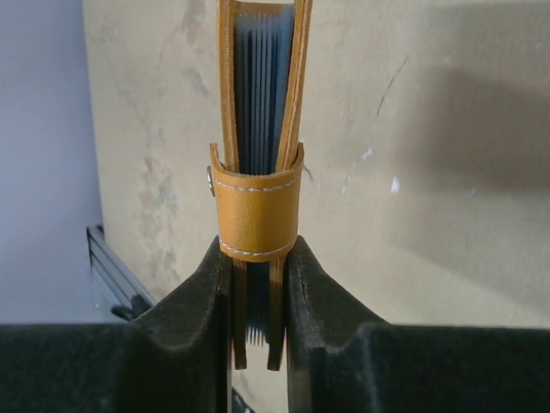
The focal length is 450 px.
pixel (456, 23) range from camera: 7 inches.
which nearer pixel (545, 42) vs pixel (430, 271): Pixel (545, 42).
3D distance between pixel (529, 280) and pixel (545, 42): 3 inches.
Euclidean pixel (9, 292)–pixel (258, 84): 27 inches.
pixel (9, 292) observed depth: 25 inches.
